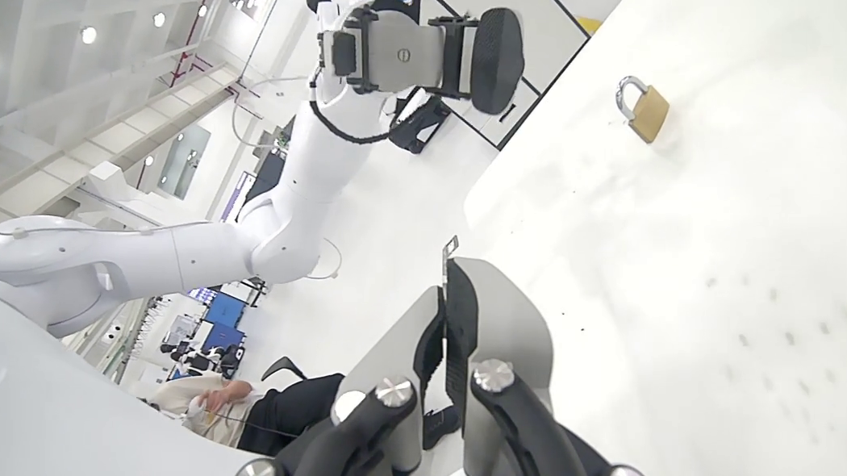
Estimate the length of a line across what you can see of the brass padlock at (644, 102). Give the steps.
Real size ≈ 4.3 cm
Edges: (626, 121), (657, 90)
Apparent size = √((657 − 626)² + (121 − 90)²) = 44 px
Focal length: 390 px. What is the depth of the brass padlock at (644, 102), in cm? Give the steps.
Distance = focal length × real size ÷ apparent size = 390 × 4.3 ÷ 44 = 38.1 cm
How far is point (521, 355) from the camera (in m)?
0.097
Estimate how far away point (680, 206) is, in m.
0.319
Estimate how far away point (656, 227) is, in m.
0.330
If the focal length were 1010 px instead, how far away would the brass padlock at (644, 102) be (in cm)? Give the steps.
Distance = focal length × real size ÷ apparent size = 1010 × 4.3 ÷ 44 = 98.7 cm
